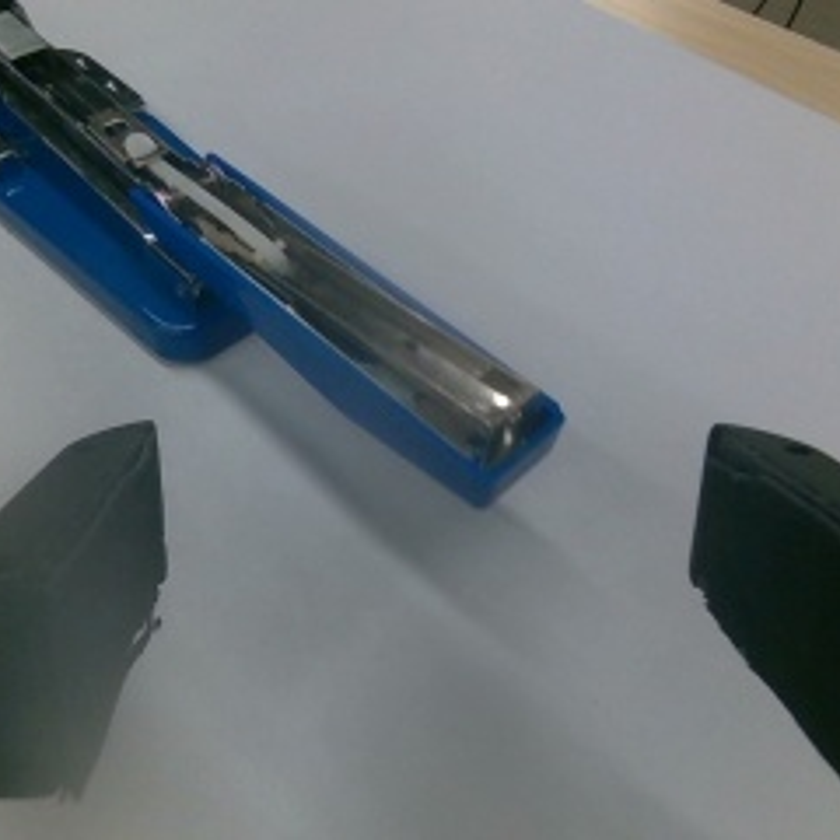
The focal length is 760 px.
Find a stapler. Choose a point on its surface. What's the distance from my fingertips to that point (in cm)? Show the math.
Where the fingertips would meet: pixel (418, 477), depth ≈ 11.2 cm
Stapler: pixel (176, 243), depth ≈ 18.2 cm
Ahead = object depth - fingertip depth = 18.2 - 11.2 = 7.0 cm
Right of the fingertips ≈ -5.2 cm
Down from the fingertips ≈ -5.1 cm
Distance = √(ahead² + right² + down²) = √(7.0² + (-5.2)² + (-5.1)²) = 10.1 cm
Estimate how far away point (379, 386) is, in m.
0.148
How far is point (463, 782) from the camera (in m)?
0.138
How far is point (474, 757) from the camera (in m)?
0.141
